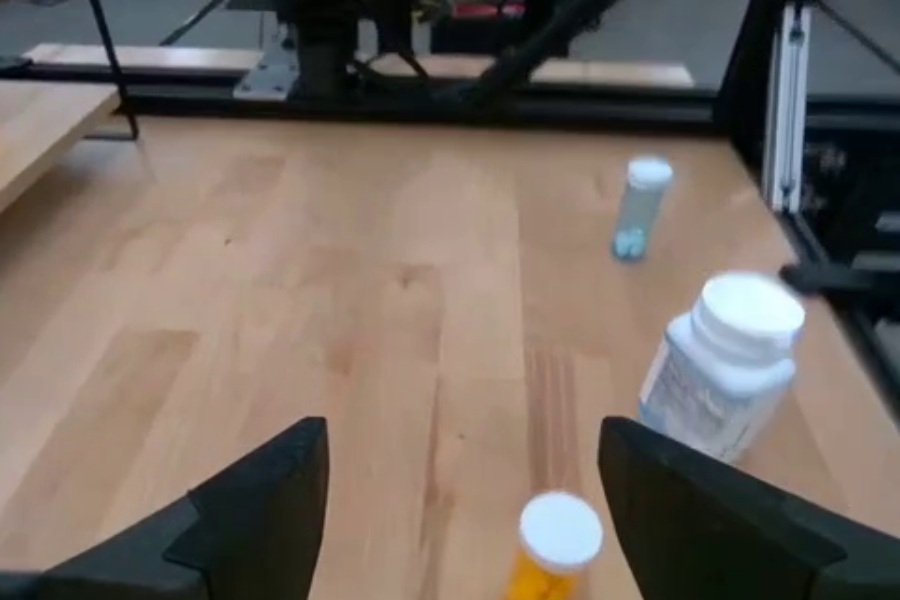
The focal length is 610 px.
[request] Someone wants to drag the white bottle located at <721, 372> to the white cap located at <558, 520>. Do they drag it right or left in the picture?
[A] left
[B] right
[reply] [A]
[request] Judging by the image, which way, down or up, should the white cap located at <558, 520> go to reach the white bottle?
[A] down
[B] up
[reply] [B]
